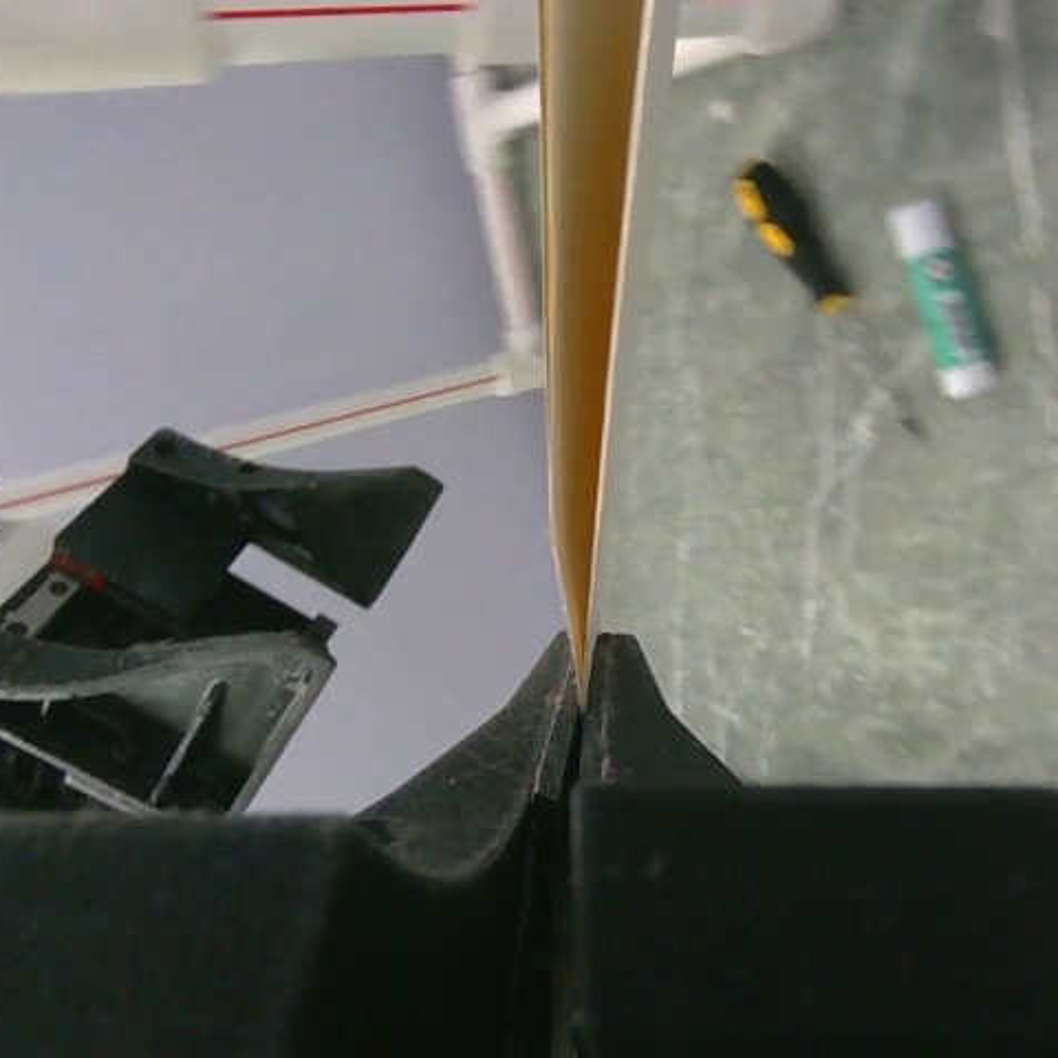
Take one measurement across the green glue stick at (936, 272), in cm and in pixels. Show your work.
Physical size ≈ 8.1 cm
Edge pixels: (914, 203), (975, 392)
Apparent size = √((975 - 914)² + (392 - 203)²) = 199 px
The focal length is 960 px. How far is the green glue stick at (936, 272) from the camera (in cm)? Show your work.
Depth = focal length · physical size / apparent size = 960 · 8.1 / 199 = 39.1 cm
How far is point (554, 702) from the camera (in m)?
0.110
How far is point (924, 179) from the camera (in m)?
0.401
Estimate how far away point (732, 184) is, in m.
0.510
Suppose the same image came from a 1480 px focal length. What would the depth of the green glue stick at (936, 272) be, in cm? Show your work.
Depth = focal length · physical size / apparent size = 1480 · 8.1 / 199 = 60.2 cm
